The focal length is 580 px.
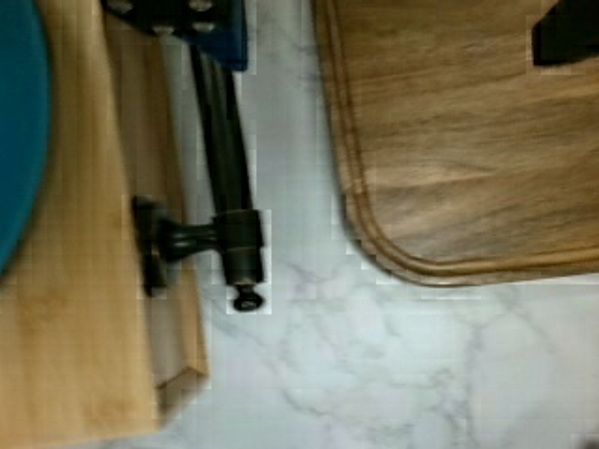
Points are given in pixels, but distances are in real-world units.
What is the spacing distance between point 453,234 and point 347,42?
13.9cm

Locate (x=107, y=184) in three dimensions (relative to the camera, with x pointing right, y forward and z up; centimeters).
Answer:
(-8.2, 24.5, 1.7)

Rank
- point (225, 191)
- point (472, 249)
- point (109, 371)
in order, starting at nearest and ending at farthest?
point (109, 371) < point (225, 191) < point (472, 249)

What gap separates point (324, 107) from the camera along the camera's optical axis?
0.380 m

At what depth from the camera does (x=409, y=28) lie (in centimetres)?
37.0

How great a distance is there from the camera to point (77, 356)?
0.777 feet

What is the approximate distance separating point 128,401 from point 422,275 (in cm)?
18.9

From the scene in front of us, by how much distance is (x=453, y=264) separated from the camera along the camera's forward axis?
353mm

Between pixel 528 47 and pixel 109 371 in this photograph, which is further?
pixel 528 47

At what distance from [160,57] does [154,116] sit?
2.36 inches

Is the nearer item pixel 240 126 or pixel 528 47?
pixel 240 126

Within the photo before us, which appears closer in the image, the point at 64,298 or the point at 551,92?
the point at 64,298

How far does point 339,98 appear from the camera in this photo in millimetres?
367

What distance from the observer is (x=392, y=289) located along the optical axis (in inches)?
14.44

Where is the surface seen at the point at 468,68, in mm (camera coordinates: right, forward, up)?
(105, 365, 97)

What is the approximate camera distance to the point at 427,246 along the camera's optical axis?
353 millimetres

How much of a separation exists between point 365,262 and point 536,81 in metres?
0.153

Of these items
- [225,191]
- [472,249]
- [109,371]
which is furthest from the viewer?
[472,249]

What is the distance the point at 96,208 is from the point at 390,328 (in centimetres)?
20.1

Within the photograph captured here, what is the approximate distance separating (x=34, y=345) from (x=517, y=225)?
273mm

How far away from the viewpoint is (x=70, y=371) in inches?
9.30

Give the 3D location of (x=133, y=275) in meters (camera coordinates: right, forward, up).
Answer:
(-0.070, 0.240, -0.022)

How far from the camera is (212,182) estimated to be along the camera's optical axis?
28.9 centimetres
